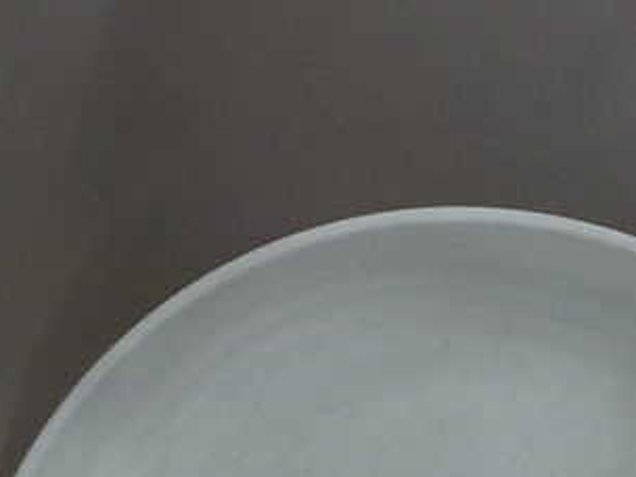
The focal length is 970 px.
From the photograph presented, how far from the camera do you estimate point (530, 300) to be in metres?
0.208

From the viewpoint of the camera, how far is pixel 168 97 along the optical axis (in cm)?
23.2

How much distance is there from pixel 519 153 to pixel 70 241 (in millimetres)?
108

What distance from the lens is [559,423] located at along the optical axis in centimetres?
21.2

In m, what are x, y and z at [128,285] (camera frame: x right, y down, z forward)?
(-0.045, 0.011, 0.229)

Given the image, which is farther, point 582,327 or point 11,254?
point 11,254

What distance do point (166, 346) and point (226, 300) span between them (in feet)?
0.052

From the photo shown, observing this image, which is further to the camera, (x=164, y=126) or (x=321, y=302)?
(x=164, y=126)

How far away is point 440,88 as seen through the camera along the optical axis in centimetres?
22.5

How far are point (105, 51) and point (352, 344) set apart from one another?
94mm

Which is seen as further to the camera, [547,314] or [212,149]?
[212,149]

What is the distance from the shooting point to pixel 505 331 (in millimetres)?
212

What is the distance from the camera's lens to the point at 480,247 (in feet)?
0.650

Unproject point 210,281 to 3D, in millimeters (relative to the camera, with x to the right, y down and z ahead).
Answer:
(-22, 9, 198)

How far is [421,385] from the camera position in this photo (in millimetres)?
215

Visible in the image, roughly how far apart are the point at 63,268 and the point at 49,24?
6.1 centimetres

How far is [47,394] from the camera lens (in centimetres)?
22.9

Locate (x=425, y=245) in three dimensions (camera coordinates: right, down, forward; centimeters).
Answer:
(2.2, 0.1, 19.9)

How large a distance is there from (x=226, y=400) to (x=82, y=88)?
8.4 cm

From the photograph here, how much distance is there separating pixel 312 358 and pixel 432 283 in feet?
0.103

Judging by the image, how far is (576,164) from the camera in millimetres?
220
